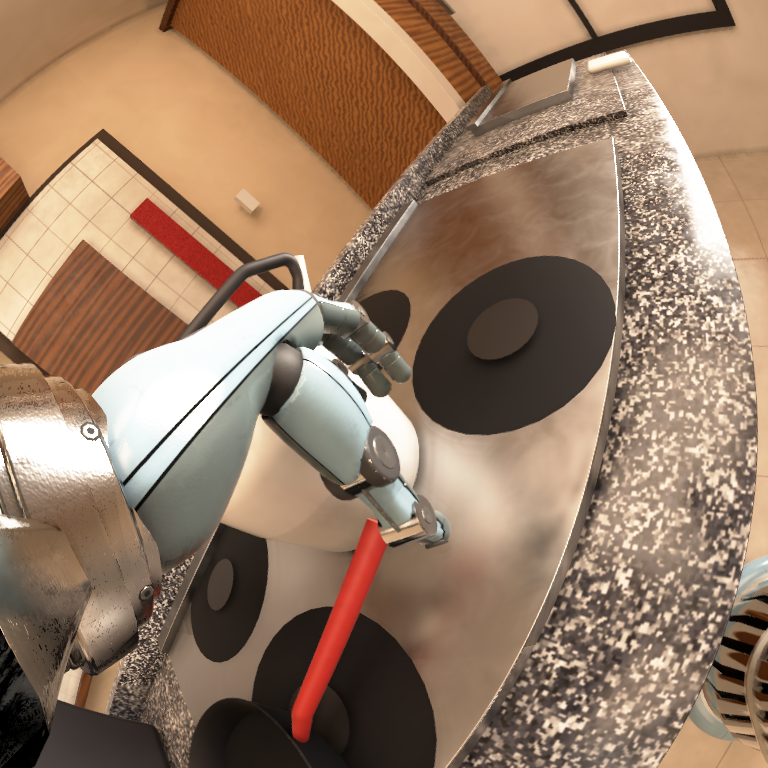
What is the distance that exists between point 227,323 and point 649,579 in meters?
0.295

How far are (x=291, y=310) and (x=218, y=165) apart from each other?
2031 mm

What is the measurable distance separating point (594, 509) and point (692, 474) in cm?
8.7

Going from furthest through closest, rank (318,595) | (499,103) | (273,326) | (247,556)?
1. (499,103)
2. (247,556)
3. (318,595)
4. (273,326)

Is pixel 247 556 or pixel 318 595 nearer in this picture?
pixel 318 595

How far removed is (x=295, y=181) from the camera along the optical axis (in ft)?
6.048

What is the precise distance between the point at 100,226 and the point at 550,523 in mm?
1828

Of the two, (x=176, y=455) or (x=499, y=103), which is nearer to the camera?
(x=176, y=455)

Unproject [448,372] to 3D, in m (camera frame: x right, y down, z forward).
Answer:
(0.075, -0.013, 0.403)

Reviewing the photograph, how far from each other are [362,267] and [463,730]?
2.602 feet

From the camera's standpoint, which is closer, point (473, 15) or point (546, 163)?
point (546, 163)

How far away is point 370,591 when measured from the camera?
0.297 metres

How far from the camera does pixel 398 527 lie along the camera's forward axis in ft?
0.427

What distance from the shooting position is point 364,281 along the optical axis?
734mm

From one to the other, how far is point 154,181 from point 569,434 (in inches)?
74.81

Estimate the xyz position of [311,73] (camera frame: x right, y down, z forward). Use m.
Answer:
(-0.387, -1.659, 1.334)

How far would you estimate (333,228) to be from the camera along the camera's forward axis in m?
2.039

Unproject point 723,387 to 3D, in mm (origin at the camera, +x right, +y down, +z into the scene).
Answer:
(286, 3, 198)

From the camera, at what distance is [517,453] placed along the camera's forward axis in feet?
0.939

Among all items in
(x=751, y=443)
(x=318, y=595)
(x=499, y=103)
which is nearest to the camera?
(x=751, y=443)

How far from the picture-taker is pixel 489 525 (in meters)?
0.264

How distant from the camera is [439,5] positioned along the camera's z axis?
1.163m

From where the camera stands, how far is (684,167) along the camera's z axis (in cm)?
32.5
